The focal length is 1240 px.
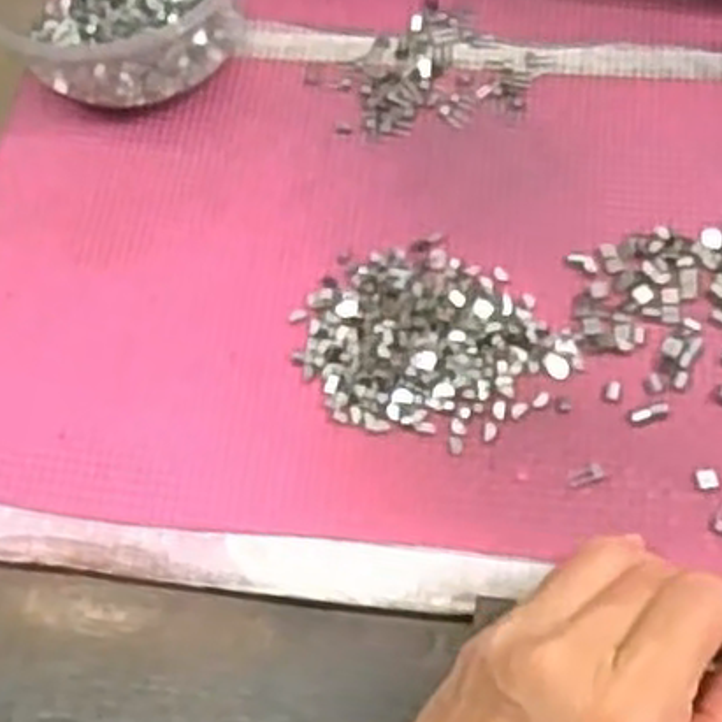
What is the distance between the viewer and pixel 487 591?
1.310ft

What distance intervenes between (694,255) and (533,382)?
7.8 centimetres

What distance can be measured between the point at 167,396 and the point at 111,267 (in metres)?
0.060

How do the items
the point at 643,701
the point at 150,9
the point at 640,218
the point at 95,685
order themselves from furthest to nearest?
the point at 150,9, the point at 640,218, the point at 95,685, the point at 643,701

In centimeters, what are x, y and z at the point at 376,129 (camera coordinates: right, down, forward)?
(0.6, -9.3, 49.1)

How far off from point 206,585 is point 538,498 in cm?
11.2

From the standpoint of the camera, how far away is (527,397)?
429mm

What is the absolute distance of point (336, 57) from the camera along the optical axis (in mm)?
513

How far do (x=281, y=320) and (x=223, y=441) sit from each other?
0.163ft

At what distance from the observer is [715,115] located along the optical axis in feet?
1.562

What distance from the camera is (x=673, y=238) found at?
449 millimetres

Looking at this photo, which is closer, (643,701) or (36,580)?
(643,701)

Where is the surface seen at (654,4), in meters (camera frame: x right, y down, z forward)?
(0.124, -0.151, 0.505)

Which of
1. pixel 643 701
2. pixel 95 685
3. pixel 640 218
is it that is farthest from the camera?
pixel 640 218

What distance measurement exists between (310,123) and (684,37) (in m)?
0.159

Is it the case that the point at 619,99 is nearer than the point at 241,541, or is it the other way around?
the point at 241,541

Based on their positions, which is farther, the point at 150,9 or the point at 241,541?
the point at 150,9

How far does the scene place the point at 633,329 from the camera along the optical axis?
1.427 ft

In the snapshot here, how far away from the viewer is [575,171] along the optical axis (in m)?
0.469

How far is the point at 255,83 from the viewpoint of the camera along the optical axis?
1.671 feet

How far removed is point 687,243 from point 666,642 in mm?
179

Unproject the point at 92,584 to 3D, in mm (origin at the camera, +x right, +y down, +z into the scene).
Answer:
(-89, 73, 430)

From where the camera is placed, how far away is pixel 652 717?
1.012ft
